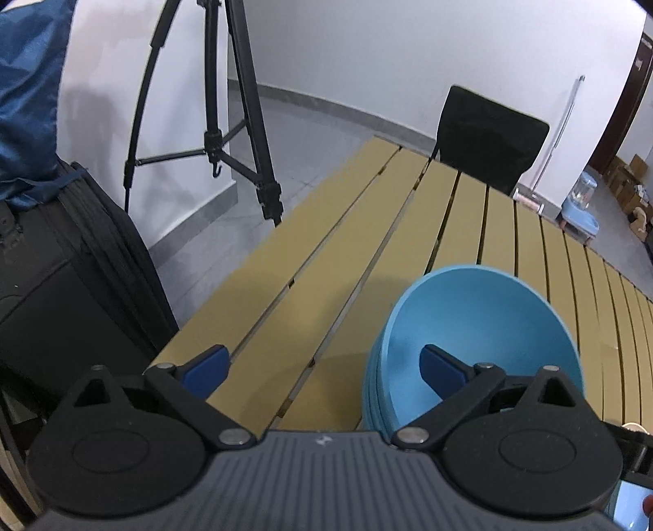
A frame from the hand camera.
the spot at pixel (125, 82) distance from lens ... 469 millimeters
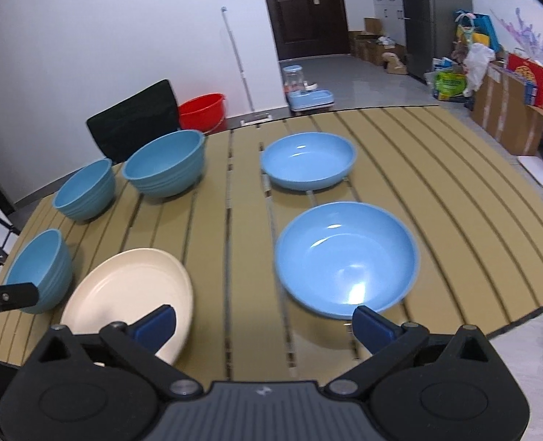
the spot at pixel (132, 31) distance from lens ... 1227 millimeters
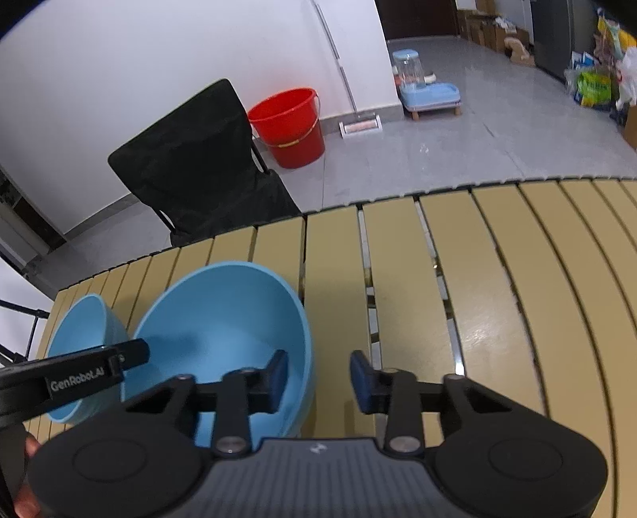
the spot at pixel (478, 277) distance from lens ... 217 millimeters
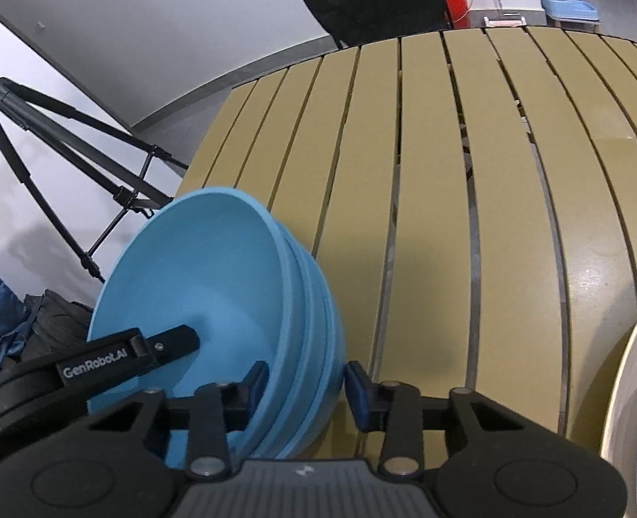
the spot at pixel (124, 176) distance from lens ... 459 millimeters
